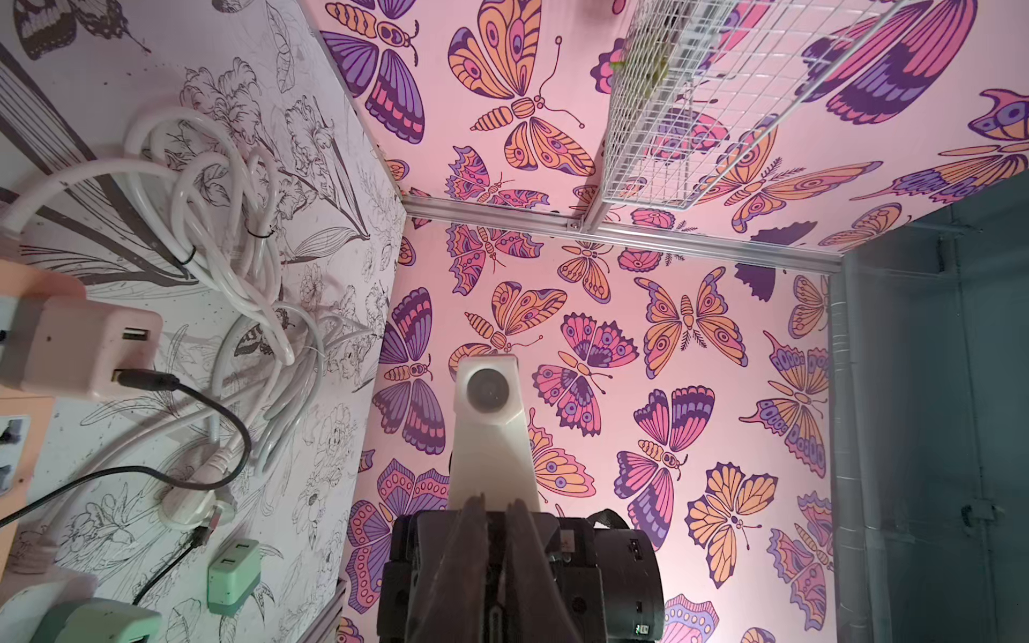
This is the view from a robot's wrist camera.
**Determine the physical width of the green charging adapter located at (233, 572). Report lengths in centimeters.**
About 4.7 centimeters across.

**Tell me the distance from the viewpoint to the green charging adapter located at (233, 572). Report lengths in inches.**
Estimated at 13.3 inches.

